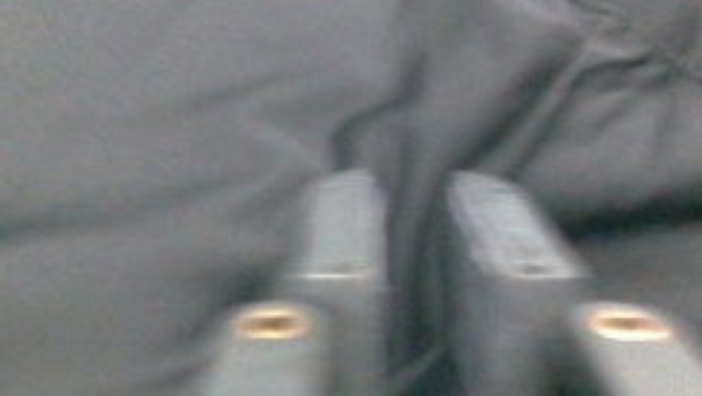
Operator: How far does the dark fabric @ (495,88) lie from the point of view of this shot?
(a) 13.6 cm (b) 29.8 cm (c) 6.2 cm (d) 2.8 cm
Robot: (a) 13.6 cm
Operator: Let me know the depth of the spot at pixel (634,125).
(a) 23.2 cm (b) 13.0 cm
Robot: (b) 13.0 cm
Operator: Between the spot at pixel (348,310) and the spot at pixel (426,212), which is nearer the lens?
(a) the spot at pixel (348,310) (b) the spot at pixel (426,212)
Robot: (a) the spot at pixel (348,310)
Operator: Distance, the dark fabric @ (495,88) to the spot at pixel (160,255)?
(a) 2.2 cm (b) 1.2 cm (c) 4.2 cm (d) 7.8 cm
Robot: (d) 7.8 cm
